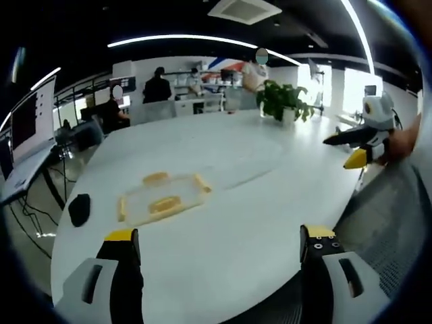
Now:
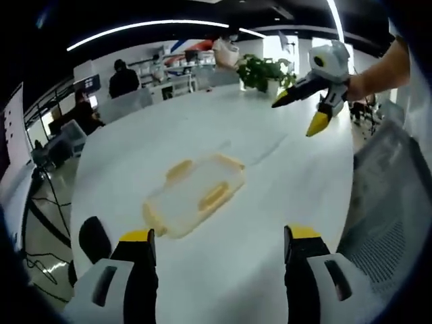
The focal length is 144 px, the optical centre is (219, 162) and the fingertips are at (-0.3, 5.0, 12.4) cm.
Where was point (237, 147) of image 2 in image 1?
[218, 171]
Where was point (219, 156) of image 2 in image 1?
[194, 177]
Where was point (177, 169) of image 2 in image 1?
[151, 177]
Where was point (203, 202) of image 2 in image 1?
[152, 206]
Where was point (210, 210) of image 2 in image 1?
[158, 216]
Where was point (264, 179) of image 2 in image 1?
[222, 204]
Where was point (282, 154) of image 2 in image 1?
[257, 185]
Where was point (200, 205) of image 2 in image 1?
[151, 208]
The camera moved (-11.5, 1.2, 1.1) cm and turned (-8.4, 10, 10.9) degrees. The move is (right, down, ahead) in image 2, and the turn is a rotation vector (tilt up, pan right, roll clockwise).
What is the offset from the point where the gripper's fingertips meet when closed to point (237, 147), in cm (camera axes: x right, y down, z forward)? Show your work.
In image 1: (218, 171)
Lens distortion: small
With the camera's turn undone = (218, 171) rotated by (8.4, -10, -10.9) degrees = (192, 152)
Disparity in x = 192 - 237 = -45 px
Pixels from centre = 192 - 219 = -27 px
Depth = (focal length * move right - pixels from centre * move ahead) / disparity = (144 * (-11.5) - (-27) * 1.1) / (-45) = (-1656 - (-29.7)) / (-45) = -1626.3 / (-45) = 36.1 cm
Right of the camera: about 4.7 cm
Down from the camera: about -3.8 cm
From the fingertips = (right, down, depth) - fingertips = (4.7, -3.8, 36.1) - (-0.3, 5.0, 12.4) = (5.0, -8.8, 23.7) cm
Between the fingers? no
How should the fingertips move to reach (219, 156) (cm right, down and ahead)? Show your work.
In image 1: (194, 177)
Lens distortion: small
With the camera's turn undone = (194, 177) rotated by (8.4, -10, -10.9) degrees = (169, 163)
Disparity in x = 169 - 219 = -50 px
Pixels from centre = 169 - 219 = -50 px
Depth = (focal length * move right - pixels from centre * move ahead) / disparity = (144 * (-11.5) - (-50) * 1.1) / (-50) = (-1656 - (-55)) / (-50) = -1601 / (-50) = 32.0 cm
Right of the camera = (x - centre x) * depth / focal length = (219 - 219) * 32.0 / 144 = 0.0 cm
Down from the camera = (y - centre y) * depth / focal length = (156 - 162) * 32.0 / 144 = -1.3 cm
From the fingertips = (right, down, depth) - fingertips = (0.0, -1.3, 32.0) - (-0.3, 5.0, 12.4) = (0.3, -6.3, 19.6) cm
Between the fingers? no
